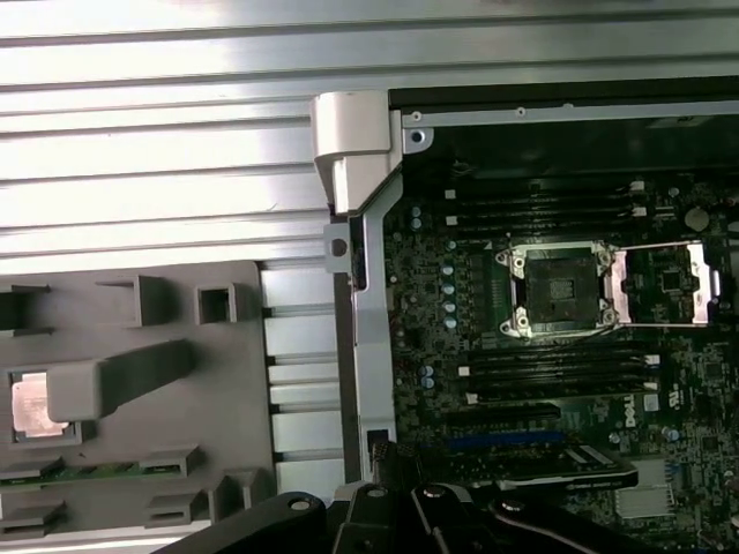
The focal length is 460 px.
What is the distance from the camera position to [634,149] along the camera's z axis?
0.290 meters

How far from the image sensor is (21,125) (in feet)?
1.248

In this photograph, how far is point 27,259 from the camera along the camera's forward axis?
378 millimetres

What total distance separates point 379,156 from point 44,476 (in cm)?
35.2

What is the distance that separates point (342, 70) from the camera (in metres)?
0.384

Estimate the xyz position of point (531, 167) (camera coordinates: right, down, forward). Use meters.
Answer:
(0.121, -0.086, 0.338)

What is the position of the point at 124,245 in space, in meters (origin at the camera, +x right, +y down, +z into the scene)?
(-0.203, -0.032, 0.379)

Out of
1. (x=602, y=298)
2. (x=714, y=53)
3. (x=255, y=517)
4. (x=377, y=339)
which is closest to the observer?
(x=255, y=517)

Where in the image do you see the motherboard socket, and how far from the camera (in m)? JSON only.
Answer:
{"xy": [560, 289], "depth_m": 0.362}

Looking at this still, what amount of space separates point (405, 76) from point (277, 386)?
11.03 inches

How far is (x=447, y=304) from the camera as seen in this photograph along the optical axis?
0.355 m

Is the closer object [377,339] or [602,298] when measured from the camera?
[377,339]

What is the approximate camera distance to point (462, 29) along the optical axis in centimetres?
38.5

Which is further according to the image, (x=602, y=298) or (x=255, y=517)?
(x=602, y=298)

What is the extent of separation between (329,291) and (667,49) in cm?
35.5

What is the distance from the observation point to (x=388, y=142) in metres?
0.213

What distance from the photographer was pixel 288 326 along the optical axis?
0.379m

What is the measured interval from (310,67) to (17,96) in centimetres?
24.7
